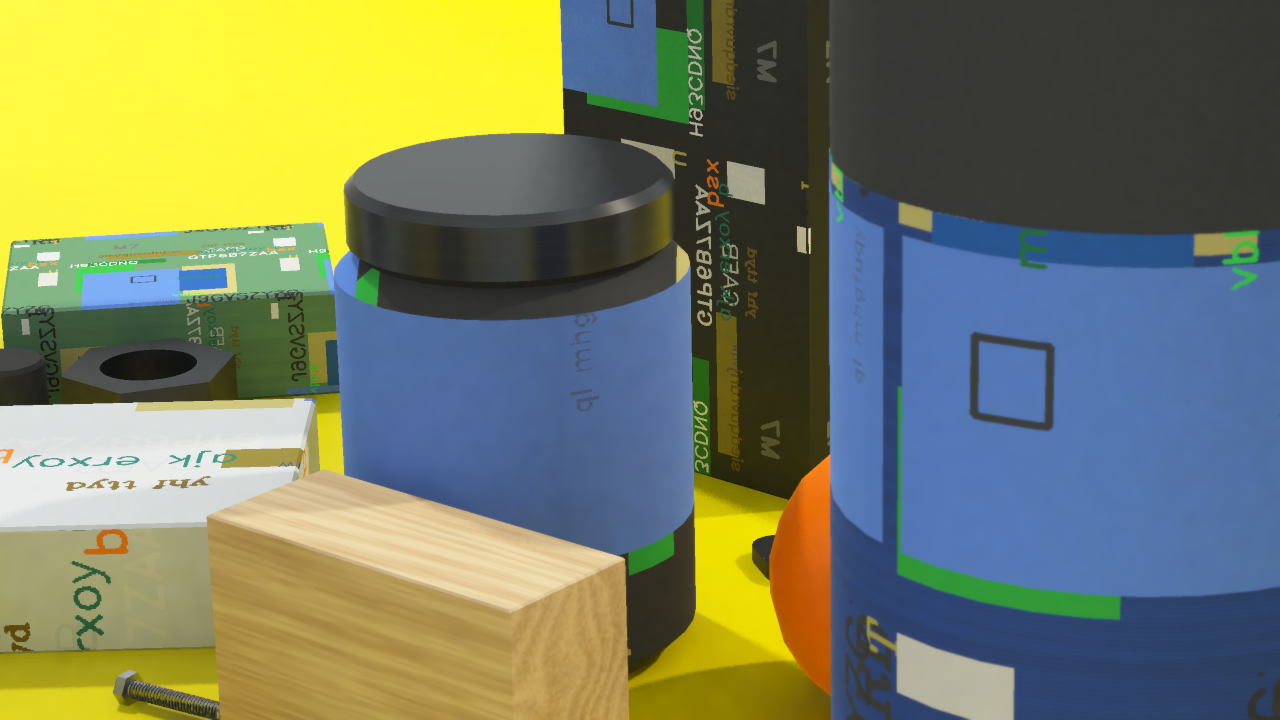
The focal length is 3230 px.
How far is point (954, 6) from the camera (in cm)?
42.8
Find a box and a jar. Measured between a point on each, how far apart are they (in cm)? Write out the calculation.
Box: pixel (183, 297), depth: about 83.6 cm
Jar: pixel (528, 349), depth: about 63.5 cm
Difference in the image plane: about 9.7 cm
Depth difference = 83.6 - 63.5 = 20.1 cm
Total distance = sqrt(difference in the image plane^2 + depth difference^2) = sqrt(9.7^2 + 20.1^2) = 22.3 cm
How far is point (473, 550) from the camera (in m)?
0.614
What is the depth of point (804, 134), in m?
0.734
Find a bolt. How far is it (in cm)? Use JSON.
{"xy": [162, 697], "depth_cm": 65.9}
